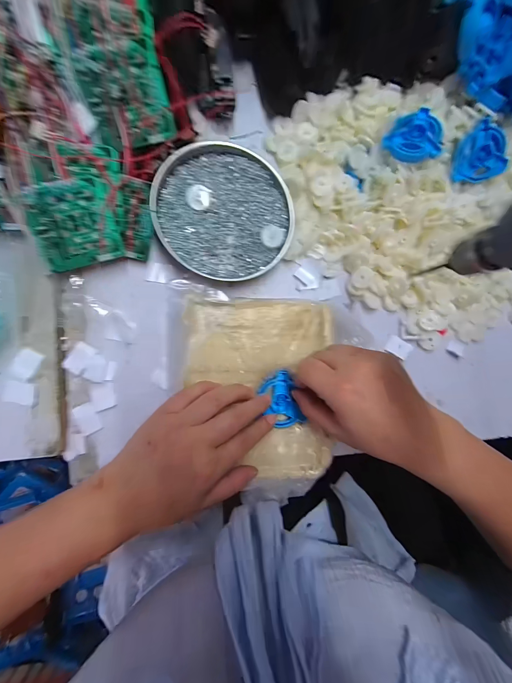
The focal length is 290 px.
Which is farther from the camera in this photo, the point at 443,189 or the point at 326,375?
the point at 443,189

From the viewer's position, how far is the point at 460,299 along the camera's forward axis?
33.6 cm

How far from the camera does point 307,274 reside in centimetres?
32.6

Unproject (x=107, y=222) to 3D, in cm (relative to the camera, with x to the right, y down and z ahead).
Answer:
(-13.9, -11.1, 27.2)

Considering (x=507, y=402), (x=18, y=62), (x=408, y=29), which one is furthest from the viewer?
(x=507, y=402)

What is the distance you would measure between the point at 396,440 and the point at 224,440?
13.5 cm

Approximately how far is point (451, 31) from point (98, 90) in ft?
1.07

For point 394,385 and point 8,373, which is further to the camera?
point 8,373

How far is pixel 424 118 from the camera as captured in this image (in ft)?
0.96

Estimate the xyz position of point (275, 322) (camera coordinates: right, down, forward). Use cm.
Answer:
(1.9, -1.9, 29.3)

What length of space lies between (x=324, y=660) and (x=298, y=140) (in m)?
0.43

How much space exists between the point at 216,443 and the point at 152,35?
34.1 centimetres

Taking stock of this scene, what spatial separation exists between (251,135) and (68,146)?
0.18 meters

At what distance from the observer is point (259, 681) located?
0.15m

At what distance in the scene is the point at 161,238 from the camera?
0.904ft

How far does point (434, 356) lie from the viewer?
348mm

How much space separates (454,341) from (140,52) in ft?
1.39

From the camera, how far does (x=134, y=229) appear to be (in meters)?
0.28

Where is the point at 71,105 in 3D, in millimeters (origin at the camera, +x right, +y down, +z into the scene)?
(-155, -198, 246)

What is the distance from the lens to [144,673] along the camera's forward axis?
0.16 m

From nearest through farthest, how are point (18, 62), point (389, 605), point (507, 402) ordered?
point (389, 605), point (18, 62), point (507, 402)

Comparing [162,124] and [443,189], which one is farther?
[443,189]

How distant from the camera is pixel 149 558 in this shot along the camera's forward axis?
0.32 m
